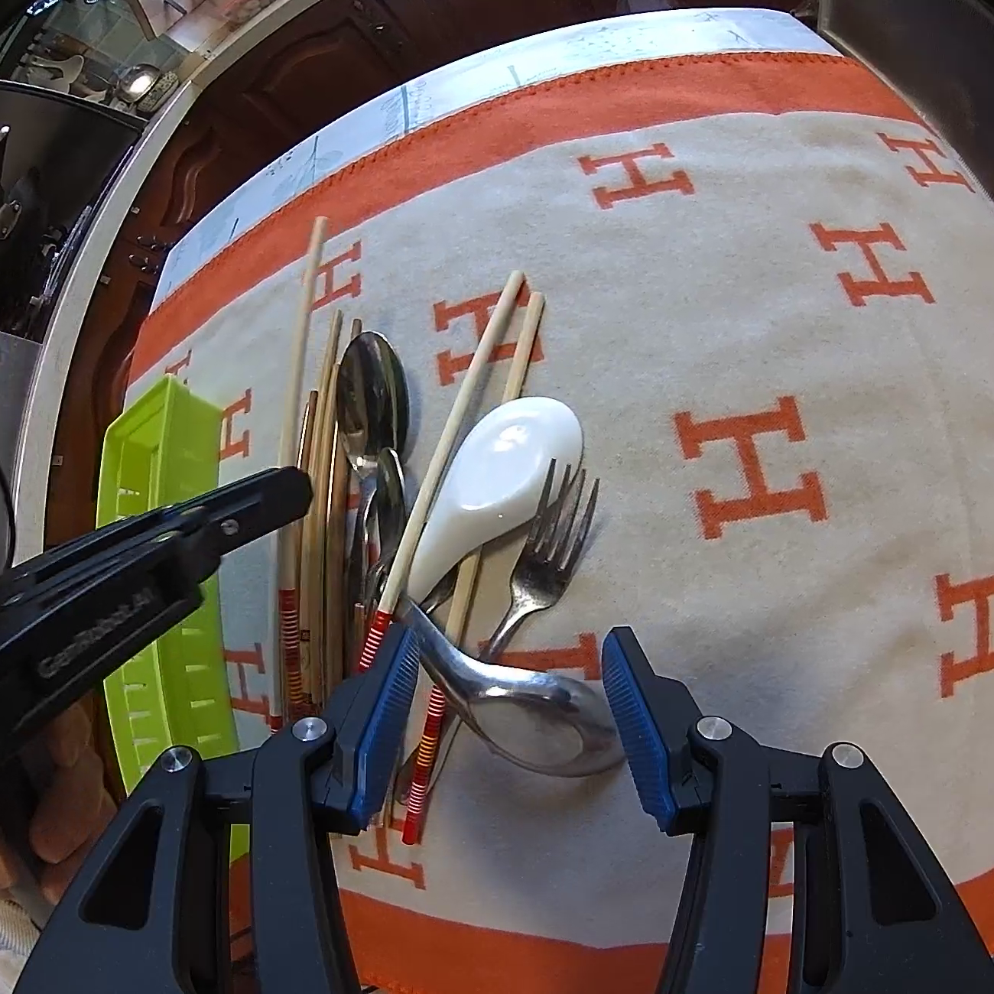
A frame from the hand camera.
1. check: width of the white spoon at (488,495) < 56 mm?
yes
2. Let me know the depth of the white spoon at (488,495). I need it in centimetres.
Somewhere near 15.8 cm.
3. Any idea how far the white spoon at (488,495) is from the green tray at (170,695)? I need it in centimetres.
Approximately 19.7 cm.
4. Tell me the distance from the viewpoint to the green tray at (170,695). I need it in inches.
7.4 in, roughly.
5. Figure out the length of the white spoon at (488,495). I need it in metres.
My estimate is 0.084 m.
